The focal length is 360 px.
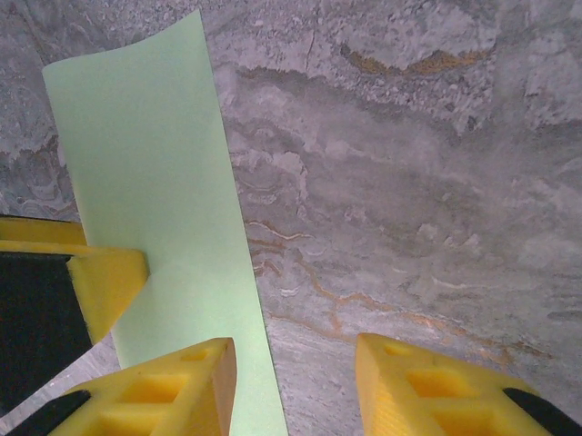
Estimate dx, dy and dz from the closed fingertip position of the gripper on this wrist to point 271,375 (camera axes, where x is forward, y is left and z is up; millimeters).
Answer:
(57, 10, -32)

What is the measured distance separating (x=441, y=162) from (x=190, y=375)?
0.261 ft

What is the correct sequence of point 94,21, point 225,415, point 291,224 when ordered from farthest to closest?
point 94,21 → point 291,224 → point 225,415

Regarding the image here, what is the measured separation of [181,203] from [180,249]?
0.02m

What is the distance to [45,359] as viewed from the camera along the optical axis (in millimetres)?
124

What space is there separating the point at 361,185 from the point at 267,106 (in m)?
0.04

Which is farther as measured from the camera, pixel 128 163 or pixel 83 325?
pixel 128 163

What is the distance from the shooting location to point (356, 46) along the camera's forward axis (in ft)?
0.33

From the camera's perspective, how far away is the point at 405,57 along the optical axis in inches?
3.71

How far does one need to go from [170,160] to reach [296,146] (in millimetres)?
67

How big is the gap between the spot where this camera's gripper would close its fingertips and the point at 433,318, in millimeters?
43

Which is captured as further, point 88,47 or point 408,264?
point 88,47

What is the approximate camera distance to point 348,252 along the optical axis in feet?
0.38

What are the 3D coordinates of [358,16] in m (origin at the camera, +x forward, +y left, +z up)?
(0.099, -0.019, 0.056)

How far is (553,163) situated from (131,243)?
17.9 centimetres

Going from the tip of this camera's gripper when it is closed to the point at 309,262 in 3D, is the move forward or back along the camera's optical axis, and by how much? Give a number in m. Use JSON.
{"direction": "forward", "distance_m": 0.033}

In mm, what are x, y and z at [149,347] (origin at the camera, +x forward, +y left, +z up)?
(201, 81, -74)

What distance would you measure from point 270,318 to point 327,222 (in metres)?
0.05

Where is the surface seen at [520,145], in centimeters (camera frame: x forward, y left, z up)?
(8.4, -5.4, 1.7)

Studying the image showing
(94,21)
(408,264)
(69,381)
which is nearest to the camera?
(408,264)

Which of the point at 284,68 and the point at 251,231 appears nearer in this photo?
the point at 284,68

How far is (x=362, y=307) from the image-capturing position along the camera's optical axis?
0.388ft

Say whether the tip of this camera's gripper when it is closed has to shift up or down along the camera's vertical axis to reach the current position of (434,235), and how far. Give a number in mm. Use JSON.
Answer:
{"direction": "up", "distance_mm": 31}

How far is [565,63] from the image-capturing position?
0.08 meters

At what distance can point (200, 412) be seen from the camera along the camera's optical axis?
0.06 m

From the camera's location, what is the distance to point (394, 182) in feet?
0.34

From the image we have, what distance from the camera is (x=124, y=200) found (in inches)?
7.10
